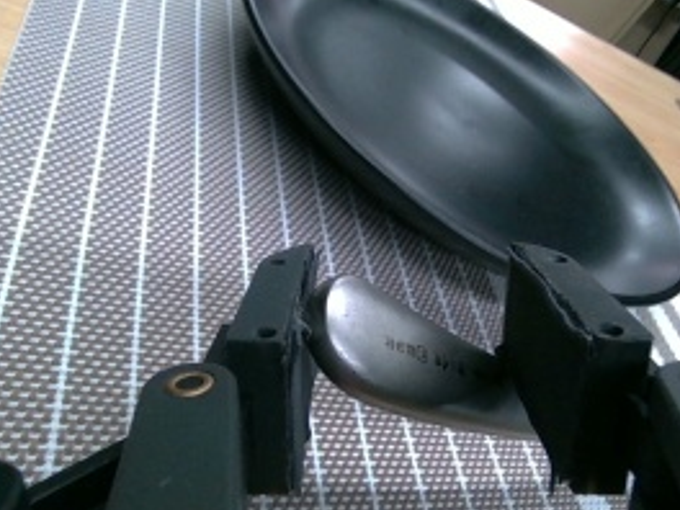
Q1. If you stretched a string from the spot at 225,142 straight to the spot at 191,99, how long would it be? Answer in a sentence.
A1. I'd say 0.021 metres.

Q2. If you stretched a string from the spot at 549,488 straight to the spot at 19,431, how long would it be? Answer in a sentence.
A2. I'd say 0.123 metres.

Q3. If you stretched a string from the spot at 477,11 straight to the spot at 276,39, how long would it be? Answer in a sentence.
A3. I'd say 0.161 metres.

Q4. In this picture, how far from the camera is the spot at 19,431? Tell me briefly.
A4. Close to 0.098 metres.

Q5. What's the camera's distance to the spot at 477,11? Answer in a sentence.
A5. It's about 0.303 metres away.

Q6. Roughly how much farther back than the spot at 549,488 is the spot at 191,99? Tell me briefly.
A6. Estimated 0.038 metres.

